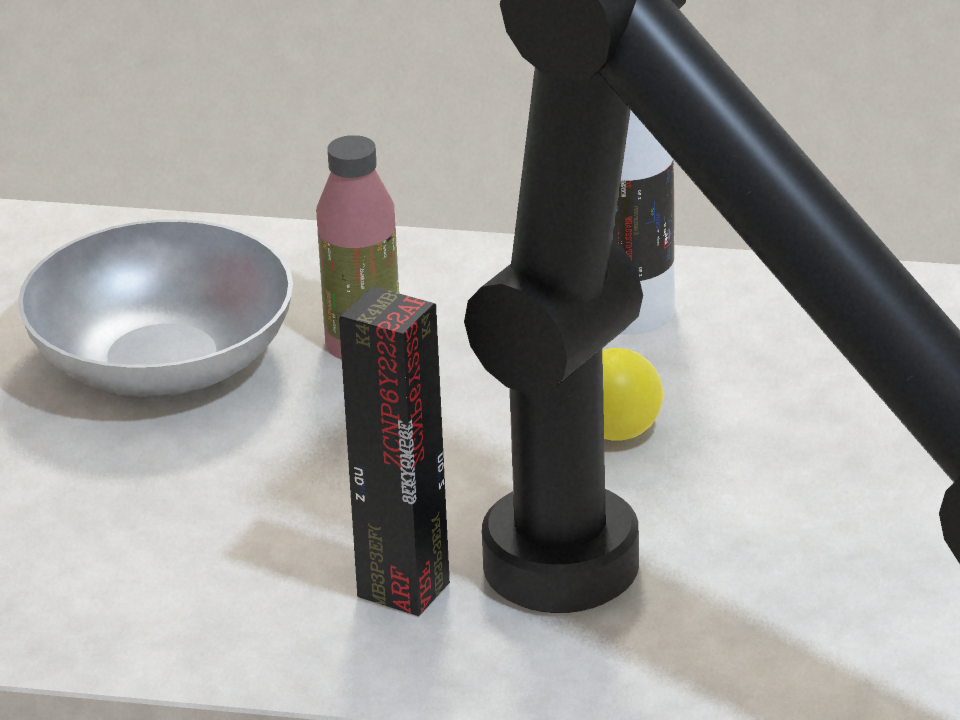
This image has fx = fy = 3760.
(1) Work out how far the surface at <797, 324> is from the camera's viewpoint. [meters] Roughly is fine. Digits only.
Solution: 2.4
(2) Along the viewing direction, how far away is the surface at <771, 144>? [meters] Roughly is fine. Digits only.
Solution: 1.9
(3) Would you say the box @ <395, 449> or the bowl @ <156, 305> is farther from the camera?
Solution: bowl
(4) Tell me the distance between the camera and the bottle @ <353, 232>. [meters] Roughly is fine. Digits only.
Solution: 2.3
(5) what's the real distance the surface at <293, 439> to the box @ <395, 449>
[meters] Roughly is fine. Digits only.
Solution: 0.2
